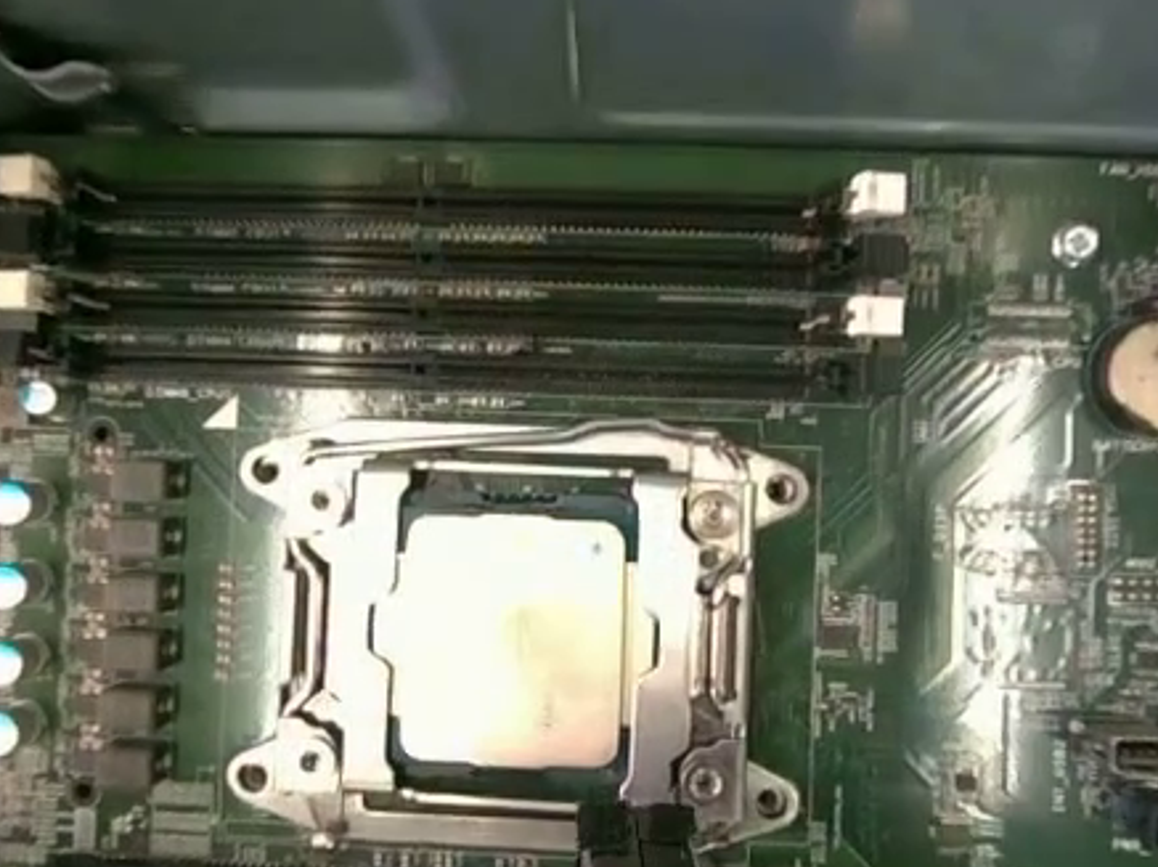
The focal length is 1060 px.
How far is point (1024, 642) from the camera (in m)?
0.187
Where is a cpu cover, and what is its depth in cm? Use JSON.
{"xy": [340, 621], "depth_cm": 18.6}
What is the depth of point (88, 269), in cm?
19.2
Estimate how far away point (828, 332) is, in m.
0.183
